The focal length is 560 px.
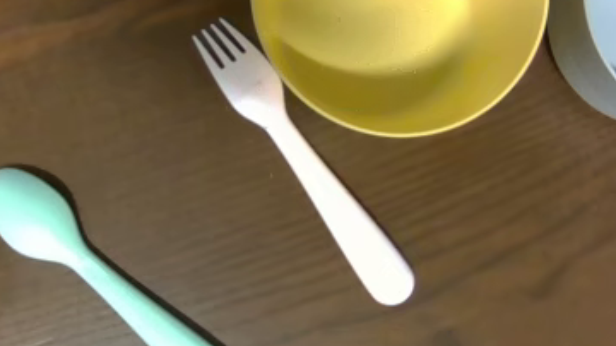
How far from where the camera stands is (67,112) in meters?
0.252

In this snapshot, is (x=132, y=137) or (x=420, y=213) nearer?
(x=132, y=137)

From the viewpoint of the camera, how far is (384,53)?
27.8cm

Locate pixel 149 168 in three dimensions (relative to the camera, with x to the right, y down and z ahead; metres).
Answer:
(-0.075, -0.002, 0.257)

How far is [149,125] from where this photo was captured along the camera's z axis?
0.258 m

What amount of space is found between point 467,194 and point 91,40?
195mm

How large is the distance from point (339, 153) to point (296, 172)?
0.075 feet

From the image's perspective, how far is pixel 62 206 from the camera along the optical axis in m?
0.245

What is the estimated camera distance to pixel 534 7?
246 millimetres

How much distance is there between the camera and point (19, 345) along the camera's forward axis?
0.794 feet

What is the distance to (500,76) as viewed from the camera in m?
0.245

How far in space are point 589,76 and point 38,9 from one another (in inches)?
9.93

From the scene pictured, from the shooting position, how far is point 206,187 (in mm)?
261

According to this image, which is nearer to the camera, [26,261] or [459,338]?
[26,261]

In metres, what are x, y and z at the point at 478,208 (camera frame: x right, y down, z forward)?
(0.079, 0.017, 0.282)

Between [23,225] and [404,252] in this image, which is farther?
[404,252]

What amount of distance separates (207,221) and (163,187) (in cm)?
2.7

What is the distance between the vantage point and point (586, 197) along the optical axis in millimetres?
291

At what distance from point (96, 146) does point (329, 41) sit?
12.2cm

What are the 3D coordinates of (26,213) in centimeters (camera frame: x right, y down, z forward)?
(-13.0, 1.8, 23.9)

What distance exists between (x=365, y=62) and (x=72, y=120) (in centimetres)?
14.3
